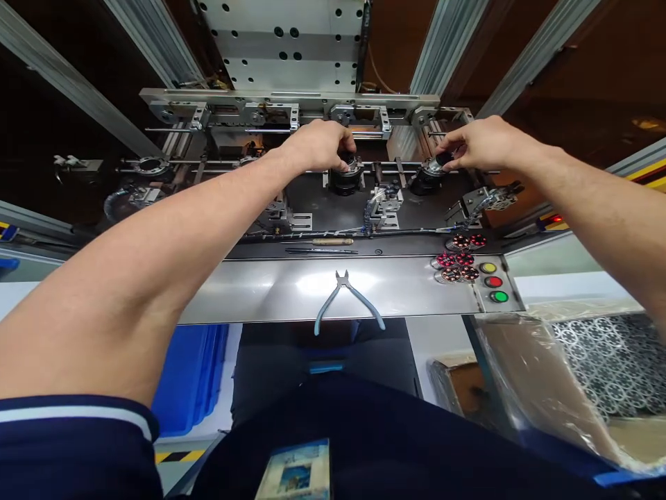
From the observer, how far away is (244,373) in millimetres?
573

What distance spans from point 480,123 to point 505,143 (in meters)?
0.06

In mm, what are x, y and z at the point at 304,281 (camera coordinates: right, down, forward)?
(-90, 131, 676)

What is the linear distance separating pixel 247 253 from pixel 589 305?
70.9cm

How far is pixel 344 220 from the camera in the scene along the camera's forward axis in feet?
1.57

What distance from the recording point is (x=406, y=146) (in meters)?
1.01

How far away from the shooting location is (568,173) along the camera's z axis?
0.748ft

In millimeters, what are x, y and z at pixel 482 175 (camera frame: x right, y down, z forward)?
(353, -230, 497)

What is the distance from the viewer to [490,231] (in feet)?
1.53

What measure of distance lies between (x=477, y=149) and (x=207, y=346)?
1137mm

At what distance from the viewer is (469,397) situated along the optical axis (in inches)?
32.21

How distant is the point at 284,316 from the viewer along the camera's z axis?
0.66 metres

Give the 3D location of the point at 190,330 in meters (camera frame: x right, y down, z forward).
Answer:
(-0.517, 0.385, 0.806)

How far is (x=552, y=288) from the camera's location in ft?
2.62

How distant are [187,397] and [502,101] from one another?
1484 mm

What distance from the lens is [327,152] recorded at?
30.2 cm
